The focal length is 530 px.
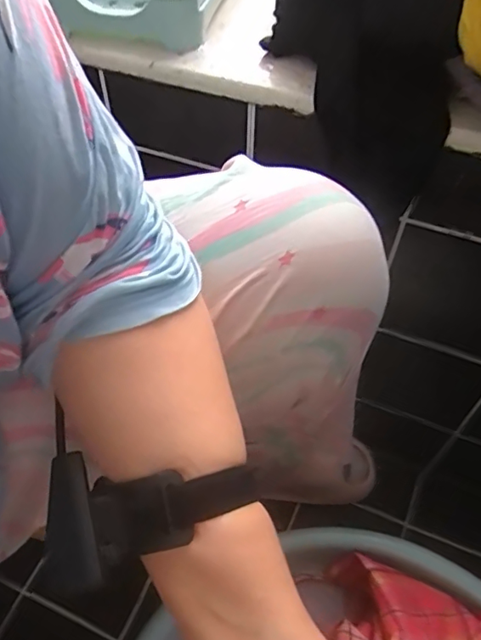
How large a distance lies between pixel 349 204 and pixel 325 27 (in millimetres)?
161

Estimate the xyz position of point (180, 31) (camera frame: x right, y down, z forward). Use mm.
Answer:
(-51, -233, 461)

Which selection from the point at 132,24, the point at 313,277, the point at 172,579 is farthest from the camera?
the point at 132,24

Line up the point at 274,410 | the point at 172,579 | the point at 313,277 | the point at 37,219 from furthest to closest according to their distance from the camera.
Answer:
the point at 274,410 > the point at 313,277 > the point at 172,579 > the point at 37,219

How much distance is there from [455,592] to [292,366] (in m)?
0.337

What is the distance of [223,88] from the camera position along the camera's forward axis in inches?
18.17

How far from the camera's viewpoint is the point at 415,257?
0.516m

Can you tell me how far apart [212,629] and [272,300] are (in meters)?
0.184

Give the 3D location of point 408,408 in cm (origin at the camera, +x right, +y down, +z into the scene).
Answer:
(21.7, 12.0, 68.5)

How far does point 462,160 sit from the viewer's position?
41.5 cm

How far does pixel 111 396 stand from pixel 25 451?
13.7 cm

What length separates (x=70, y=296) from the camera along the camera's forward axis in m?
0.258

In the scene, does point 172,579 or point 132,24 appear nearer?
point 172,579

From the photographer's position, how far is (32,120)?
0.658 ft

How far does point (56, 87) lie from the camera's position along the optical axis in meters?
0.210

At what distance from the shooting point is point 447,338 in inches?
22.25

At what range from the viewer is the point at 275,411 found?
389 millimetres

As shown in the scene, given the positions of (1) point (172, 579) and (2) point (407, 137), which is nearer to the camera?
(1) point (172, 579)

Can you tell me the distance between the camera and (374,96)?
415mm

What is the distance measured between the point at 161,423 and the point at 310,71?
325 millimetres

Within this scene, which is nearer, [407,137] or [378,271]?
[378,271]

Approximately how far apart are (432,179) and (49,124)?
1.049 feet

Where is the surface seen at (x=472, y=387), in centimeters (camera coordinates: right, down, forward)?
(26.2, 8.1, 60.2)
